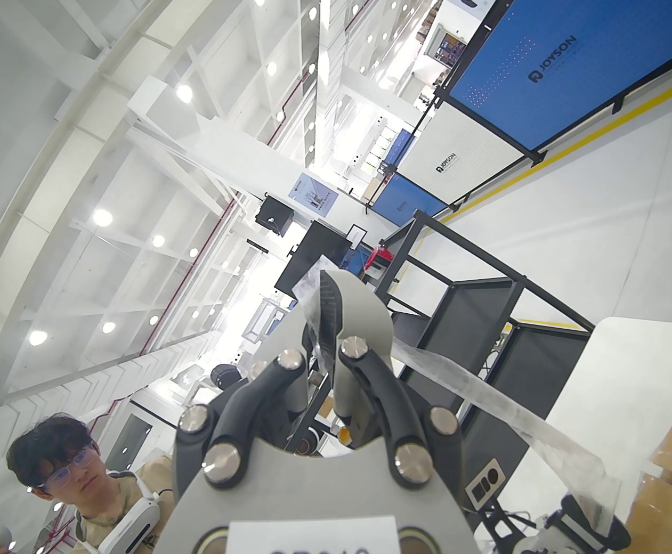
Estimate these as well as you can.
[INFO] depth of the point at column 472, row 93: 2.02 m.
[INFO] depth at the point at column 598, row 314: 1.10 m.
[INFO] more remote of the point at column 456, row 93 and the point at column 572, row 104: The point at column 456, row 93.
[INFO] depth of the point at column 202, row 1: 2.06 m.
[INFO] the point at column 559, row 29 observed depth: 1.35 m.
